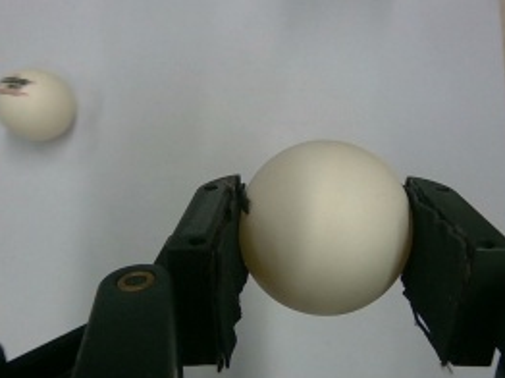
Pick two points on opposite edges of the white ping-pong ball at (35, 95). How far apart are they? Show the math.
Physical span ≈ 3.8 cm
Endpoints: (35, 70), (35, 139)
Apparent span = 139 - 70 = 69 px
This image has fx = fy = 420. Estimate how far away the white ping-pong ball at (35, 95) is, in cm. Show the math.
Depth = focal length × physical span / apparent span = 420 × 3.8 / 69 = 23.1 cm
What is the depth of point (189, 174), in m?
0.25
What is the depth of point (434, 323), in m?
0.08
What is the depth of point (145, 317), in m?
0.06
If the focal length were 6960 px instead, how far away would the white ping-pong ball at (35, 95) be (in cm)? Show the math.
Depth = focal length × physical span / apparent span = 6960 × 3.8 / 69 = 383.3 cm
